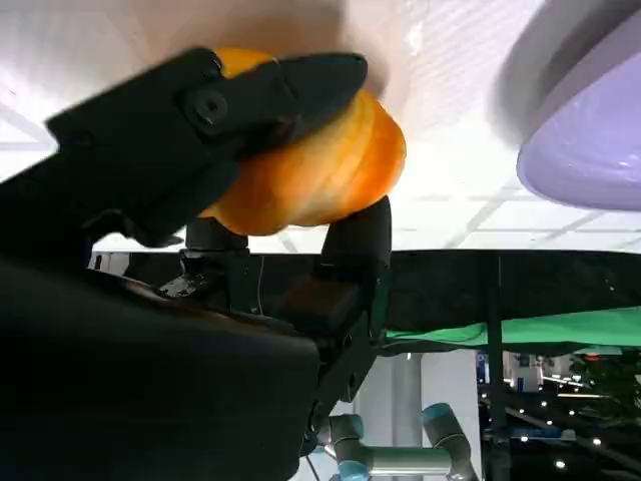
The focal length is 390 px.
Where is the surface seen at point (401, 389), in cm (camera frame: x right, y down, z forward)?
(29.6, 53.7, 144.8)

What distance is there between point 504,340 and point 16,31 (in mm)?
852

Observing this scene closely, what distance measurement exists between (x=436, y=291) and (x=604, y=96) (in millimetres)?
612

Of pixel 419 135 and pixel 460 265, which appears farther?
pixel 460 265

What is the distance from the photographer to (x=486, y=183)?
0.818 ft

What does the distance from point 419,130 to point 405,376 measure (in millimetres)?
1413

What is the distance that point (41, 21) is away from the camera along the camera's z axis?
0.383 ft

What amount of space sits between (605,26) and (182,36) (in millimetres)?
131

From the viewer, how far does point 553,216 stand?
0.316m

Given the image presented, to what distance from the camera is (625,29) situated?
100 mm

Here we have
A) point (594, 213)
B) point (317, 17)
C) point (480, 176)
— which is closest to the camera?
point (317, 17)

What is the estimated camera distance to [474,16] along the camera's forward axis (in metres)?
0.116

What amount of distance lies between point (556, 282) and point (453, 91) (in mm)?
668

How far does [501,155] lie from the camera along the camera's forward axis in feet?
0.686

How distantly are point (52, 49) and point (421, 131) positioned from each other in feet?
0.485

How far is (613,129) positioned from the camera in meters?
0.169

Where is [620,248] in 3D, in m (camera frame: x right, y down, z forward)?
(0.317, 0.004, 0.411)

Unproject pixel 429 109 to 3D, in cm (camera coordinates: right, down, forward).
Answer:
(4.6, -5.7, 16.6)

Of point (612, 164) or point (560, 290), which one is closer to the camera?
point (612, 164)

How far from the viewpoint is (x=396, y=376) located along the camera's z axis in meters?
1.454

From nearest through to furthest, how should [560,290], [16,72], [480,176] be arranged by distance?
[16,72], [480,176], [560,290]

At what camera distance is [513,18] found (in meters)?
0.116

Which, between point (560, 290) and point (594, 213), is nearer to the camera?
point (594, 213)
